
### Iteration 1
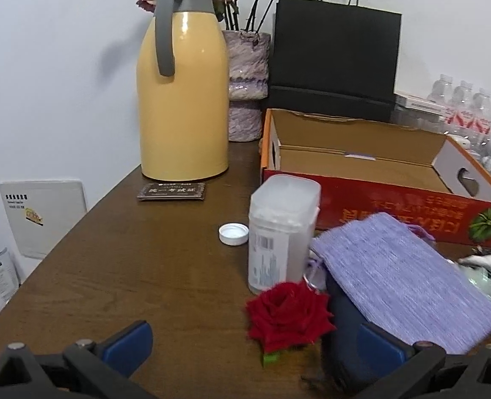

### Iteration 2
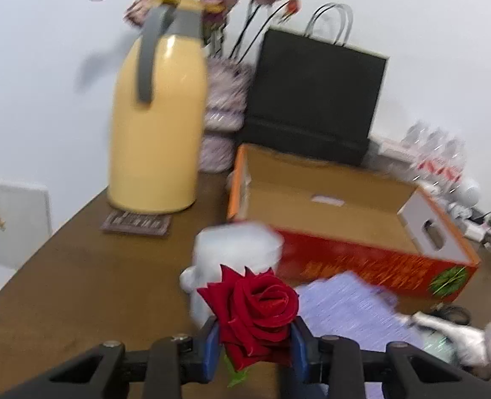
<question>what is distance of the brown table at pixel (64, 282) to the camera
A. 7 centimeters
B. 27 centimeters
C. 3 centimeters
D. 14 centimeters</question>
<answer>B</answer>
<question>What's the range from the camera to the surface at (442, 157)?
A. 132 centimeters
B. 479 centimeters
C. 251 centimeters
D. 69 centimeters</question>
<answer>D</answer>
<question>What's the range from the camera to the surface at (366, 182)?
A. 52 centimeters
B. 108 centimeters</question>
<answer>A</answer>
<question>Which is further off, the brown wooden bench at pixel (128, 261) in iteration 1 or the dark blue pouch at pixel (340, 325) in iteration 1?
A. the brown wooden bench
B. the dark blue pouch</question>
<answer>A</answer>
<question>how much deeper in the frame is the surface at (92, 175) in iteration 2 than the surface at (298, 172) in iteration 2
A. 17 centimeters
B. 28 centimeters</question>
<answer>B</answer>
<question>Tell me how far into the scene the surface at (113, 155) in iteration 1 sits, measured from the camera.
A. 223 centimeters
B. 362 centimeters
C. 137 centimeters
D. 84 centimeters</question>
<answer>D</answer>
